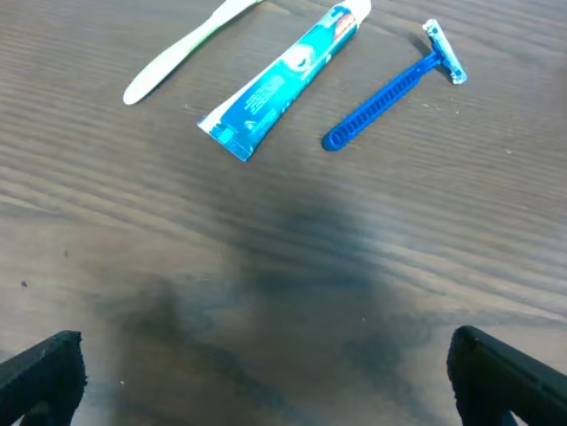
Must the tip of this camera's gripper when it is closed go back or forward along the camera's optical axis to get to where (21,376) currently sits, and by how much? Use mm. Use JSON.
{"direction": "back", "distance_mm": 27}

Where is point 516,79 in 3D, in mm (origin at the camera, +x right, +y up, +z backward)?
(155, 89, -264)

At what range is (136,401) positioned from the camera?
0.151 metres

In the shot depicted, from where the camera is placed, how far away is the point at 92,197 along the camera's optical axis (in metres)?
0.186

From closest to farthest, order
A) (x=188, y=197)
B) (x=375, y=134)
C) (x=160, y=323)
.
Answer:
(x=160, y=323)
(x=188, y=197)
(x=375, y=134)

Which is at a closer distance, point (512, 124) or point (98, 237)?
point (98, 237)

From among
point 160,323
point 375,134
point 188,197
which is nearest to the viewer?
point 160,323

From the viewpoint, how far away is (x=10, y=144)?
7.56 inches

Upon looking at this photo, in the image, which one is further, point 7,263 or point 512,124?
point 512,124

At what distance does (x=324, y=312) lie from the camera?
0.178 meters

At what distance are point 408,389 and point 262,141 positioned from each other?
14.1cm

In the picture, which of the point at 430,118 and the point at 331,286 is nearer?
the point at 331,286

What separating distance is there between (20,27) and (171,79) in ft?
0.344

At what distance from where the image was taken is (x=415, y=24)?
27.7 cm

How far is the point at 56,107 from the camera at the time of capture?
0.676 ft

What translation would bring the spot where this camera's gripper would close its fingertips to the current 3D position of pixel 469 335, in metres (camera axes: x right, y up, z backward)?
(0.050, 0.006, 0.005)

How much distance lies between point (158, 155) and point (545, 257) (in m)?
0.209

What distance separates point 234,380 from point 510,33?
29.9 centimetres

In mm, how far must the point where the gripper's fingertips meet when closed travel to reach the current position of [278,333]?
78

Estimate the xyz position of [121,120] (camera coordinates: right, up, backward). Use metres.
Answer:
(-0.091, 0.052, -0.208)

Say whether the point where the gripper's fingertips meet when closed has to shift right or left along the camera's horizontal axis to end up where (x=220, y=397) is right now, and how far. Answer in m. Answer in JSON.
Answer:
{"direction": "left", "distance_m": 0.019}

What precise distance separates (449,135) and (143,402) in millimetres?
215

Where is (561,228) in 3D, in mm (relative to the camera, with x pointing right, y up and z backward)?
(150, -9, -216)

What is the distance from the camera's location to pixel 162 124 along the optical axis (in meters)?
0.210

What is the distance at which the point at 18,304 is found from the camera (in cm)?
15.9

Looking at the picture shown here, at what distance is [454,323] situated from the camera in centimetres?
18.4

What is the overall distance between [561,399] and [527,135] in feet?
0.726
